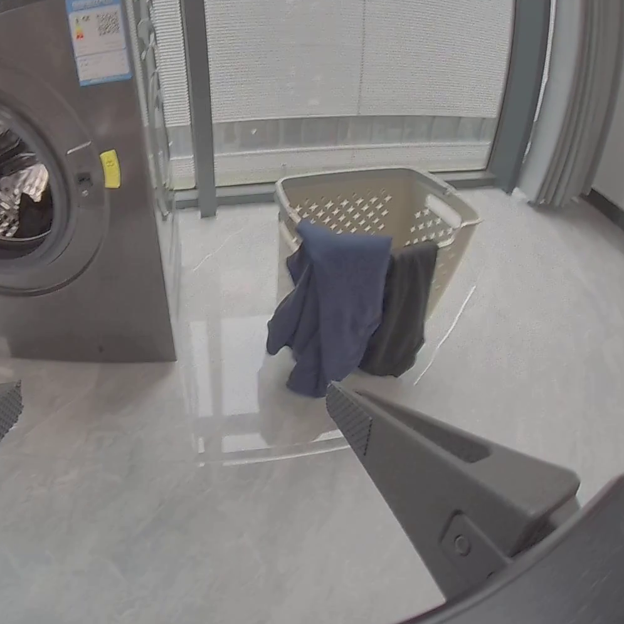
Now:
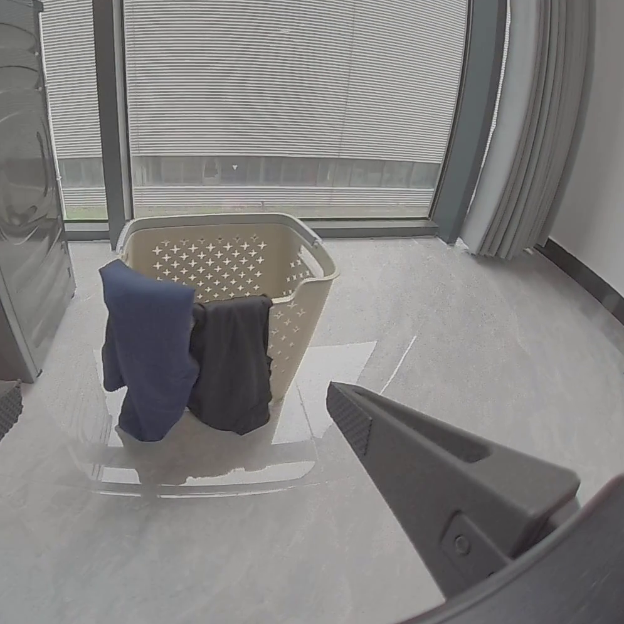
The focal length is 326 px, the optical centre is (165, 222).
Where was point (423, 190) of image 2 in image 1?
[475, 144]
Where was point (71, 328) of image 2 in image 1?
[191, 299]
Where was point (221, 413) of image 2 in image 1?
[387, 360]
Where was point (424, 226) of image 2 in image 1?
[482, 177]
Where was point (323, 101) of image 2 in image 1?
[394, 58]
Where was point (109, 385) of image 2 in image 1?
[273, 348]
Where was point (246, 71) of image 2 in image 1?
[324, 30]
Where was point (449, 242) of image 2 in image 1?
[508, 192]
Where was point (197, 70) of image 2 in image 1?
[277, 30]
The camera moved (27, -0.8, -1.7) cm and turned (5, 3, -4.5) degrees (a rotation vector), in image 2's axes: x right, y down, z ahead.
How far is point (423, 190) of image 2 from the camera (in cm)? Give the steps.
In image 1: (475, 144)
Lens distortion: too large to triangulate
Depth by eye ~ 128.4 cm
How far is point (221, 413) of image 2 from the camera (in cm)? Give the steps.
In image 1: (387, 360)
Lens distortion: too large to triangulate
Depth by eye ~ 52.5 cm
